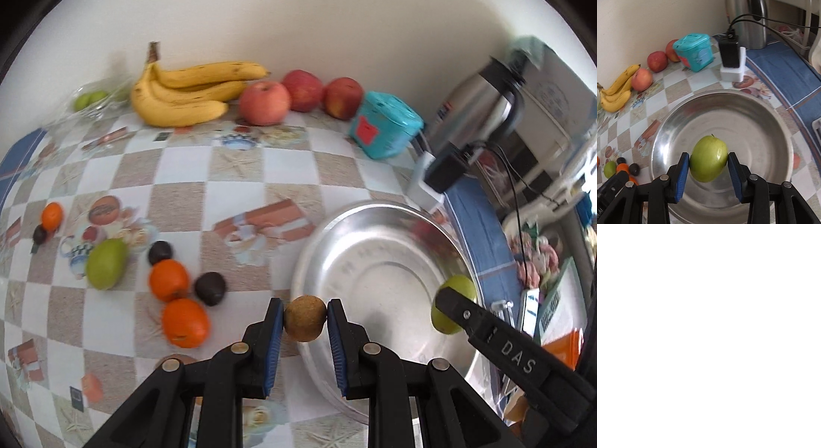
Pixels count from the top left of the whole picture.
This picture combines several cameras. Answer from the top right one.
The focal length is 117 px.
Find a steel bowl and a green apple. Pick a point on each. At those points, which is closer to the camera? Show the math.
Steel bowl: at (780, 128), depth ≈ 15.2 cm
Green apple: at (708, 158), depth ≈ 10.2 cm
Comparison: 10.2 < 15.2
Closer: green apple
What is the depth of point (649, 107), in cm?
28.3
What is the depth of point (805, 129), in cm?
16.5
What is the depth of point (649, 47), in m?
0.328
